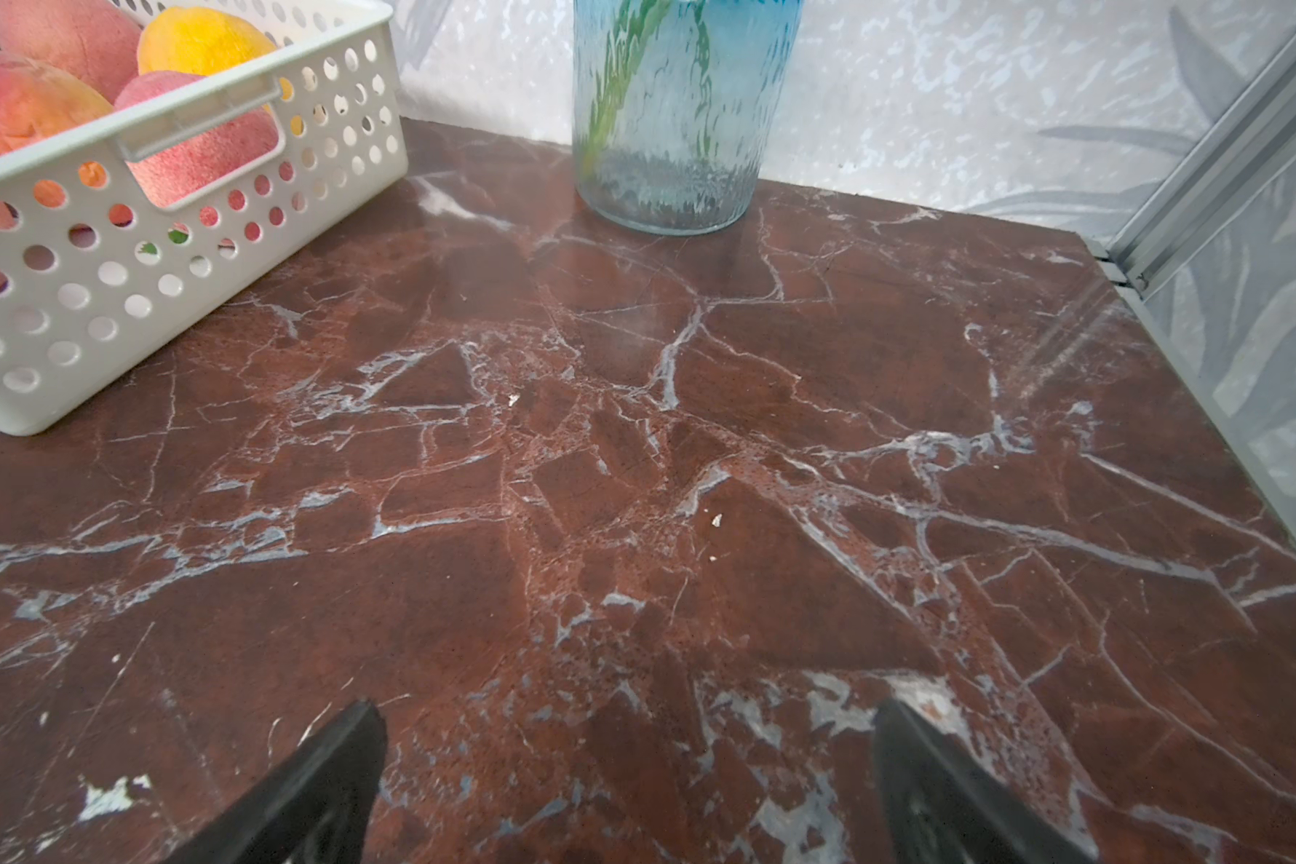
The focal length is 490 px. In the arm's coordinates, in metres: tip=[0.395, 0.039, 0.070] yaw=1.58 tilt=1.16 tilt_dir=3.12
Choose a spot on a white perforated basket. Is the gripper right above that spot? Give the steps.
White perforated basket: pixel (98, 298)
Where the gripper would land: (610, 773)
Error right in the image ≈ -0.210 m
Error up in the image ≈ 0.141 m
Image right, in the arm's axes = (cos(yaw), sin(yaw)) = (cos(1.58), sin(1.58)) = (-0.009, 1.000)
Image up, in the arm's axes = (-sin(yaw), cos(yaw)) = (-1.000, -0.009)
Move = error right × image right + error up × image up = -0.210 × (-0.009, 1.000) + 0.141 × (-1.000, -0.009) = (-0.139, -0.211) m
Target = tip + move = (0.395, 0.039) + (-0.139, -0.211) = (0.256, -0.172) m
Distance to move = √((-0.139)² + (-0.211)²) = 0.253 m
Lined up (within 0.02 m)? 0.253 ≥ 0.02, so no
